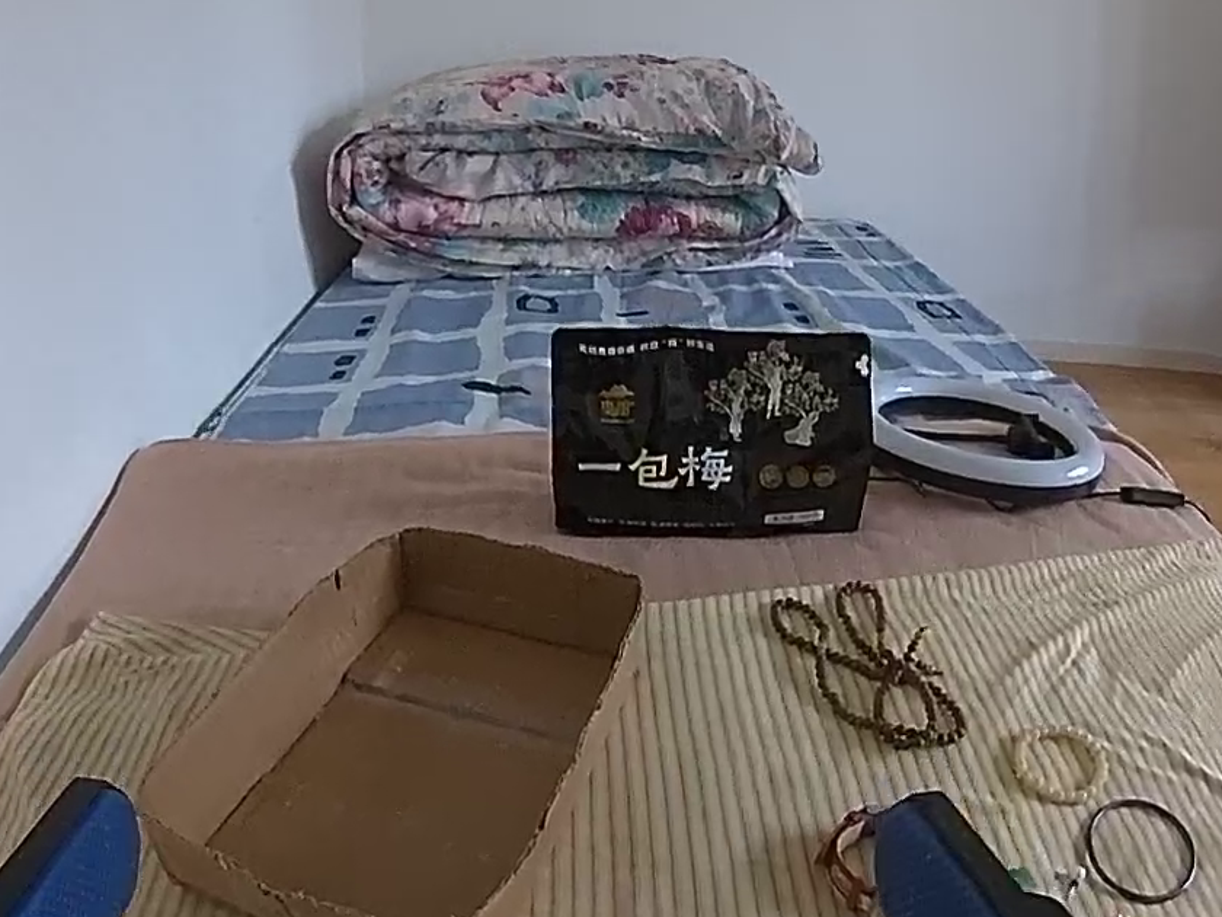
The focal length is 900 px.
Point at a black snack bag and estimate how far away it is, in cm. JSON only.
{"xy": [710, 451], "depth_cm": 62.6}
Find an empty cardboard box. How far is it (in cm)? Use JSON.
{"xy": [402, 750], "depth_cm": 47.0}
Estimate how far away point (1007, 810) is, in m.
0.40
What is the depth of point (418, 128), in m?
1.19
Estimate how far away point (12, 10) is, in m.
0.52
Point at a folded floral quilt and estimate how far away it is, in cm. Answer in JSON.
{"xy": [569, 168], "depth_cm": 125.2}
